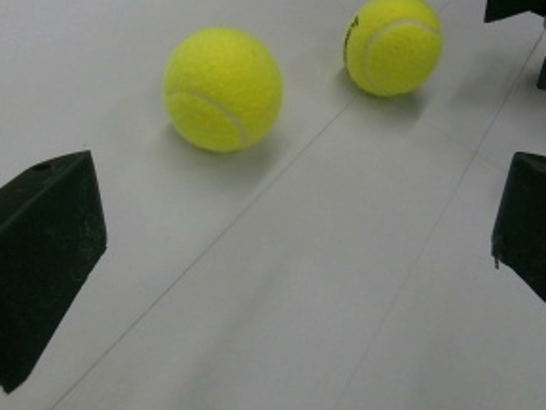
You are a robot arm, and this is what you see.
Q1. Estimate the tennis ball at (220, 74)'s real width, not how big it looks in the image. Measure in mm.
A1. 61 millimetres

